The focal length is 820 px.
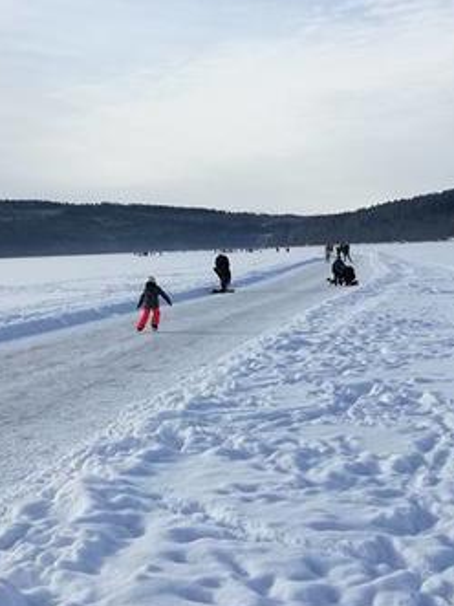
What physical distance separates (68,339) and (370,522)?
38.9 ft

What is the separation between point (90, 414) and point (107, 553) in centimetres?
429

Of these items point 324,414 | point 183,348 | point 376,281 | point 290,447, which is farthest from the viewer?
point 376,281

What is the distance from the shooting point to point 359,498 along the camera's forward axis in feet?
20.7

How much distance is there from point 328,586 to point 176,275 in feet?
134

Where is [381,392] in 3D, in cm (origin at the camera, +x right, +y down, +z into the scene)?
(199, 117, 1049)

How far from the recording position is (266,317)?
20.7 m

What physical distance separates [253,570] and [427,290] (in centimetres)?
2527

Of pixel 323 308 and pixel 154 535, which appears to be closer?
pixel 154 535

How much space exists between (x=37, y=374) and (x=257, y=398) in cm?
385

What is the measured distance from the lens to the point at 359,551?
206 inches

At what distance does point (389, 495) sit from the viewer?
21.0ft

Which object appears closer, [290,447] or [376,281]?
[290,447]

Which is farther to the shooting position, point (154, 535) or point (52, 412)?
point (52, 412)

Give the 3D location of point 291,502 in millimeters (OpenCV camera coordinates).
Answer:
(502, 1544, 6277)

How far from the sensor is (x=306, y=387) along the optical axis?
35.5 ft

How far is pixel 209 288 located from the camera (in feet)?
108

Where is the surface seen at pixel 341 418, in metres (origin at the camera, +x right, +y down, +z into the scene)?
(1.29, 1.31, 9.16)

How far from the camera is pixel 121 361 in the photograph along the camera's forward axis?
44.5ft

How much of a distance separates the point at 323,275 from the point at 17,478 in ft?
120

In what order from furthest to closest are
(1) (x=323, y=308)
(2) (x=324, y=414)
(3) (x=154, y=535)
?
(1) (x=323, y=308) → (2) (x=324, y=414) → (3) (x=154, y=535)

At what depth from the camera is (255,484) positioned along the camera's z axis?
22.1 ft

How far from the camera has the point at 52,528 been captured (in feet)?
18.7
